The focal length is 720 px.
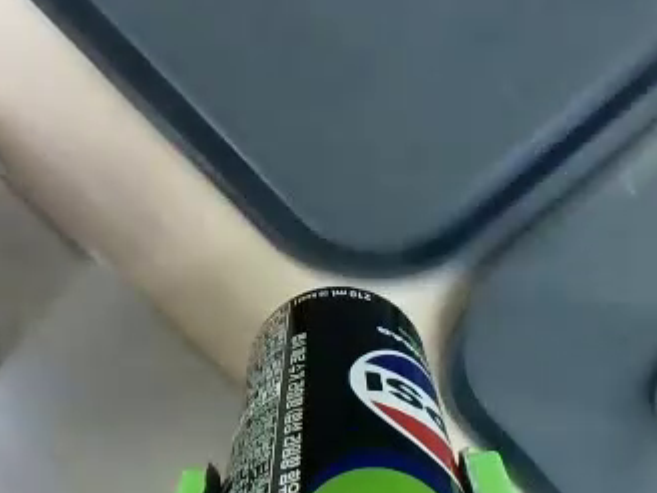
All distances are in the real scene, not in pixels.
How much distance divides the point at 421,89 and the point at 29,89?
0.152 metres

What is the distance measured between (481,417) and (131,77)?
216 millimetres

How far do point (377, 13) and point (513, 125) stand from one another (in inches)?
2.77

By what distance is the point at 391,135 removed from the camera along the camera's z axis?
0.279 m

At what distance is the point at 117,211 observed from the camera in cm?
28.2

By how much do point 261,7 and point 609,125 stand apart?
14.9cm

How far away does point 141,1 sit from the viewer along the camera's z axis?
0.830 feet

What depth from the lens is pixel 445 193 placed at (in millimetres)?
289

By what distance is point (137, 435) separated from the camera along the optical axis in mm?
313

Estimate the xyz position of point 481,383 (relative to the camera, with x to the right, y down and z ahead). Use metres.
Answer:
(0.070, 0.062, 0.321)

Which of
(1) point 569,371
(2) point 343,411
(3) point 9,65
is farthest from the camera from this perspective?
(1) point 569,371

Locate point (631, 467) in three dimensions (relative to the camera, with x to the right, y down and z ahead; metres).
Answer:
(0.162, 0.115, 0.350)

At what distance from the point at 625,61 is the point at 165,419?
0.252 meters

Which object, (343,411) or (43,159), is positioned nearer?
(343,411)

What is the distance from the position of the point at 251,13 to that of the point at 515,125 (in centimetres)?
11.2

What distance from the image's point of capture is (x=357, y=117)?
276 mm

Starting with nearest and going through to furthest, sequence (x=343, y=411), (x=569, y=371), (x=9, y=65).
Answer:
1. (x=343, y=411)
2. (x=9, y=65)
3. (x=569, y=371)

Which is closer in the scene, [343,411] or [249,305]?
[343,411]

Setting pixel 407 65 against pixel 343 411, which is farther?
pixel 407 65

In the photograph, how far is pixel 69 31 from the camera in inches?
9.77

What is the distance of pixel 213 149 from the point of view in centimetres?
27.3

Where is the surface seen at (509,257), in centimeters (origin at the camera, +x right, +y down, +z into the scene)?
(7.7, 0.4, 30.2)

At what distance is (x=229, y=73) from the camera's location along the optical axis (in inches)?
10.45
